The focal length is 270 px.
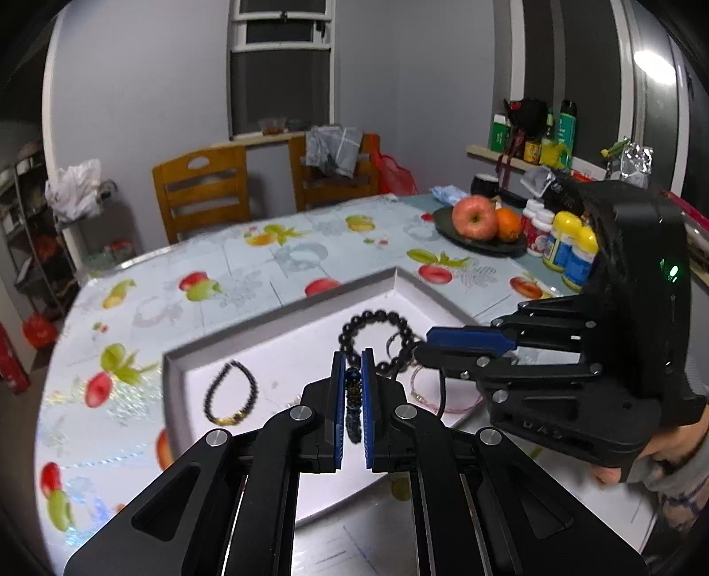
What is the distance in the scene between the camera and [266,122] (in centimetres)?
104.1

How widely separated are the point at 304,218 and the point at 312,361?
0.38 m

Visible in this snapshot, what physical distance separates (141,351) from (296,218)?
41.1 centimetres

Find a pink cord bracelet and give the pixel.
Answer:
(459, 410)

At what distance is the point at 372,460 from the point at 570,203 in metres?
0.67

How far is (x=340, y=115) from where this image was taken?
117.6cm

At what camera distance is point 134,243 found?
0.99 metres

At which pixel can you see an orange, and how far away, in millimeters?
(508, 224), 453 millimeters

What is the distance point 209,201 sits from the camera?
40.08 inches

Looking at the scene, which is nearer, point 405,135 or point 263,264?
point 263,264

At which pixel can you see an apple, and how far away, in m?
[474,217], 0.434 m

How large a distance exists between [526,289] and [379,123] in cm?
128.9

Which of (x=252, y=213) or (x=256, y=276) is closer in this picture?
(x=256, y=276)

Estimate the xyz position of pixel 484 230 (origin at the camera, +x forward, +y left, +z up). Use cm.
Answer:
(42.7, -22.5, 10.8)

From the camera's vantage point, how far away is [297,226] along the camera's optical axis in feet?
1.76

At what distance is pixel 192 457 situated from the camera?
0.05 meters

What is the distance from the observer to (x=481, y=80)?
2.467 feet

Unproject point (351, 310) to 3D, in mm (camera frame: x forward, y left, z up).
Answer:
(326, 4, -21)

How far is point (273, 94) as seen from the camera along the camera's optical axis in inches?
40.16

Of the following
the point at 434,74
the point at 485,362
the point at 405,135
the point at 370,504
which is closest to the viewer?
the point at 485,362
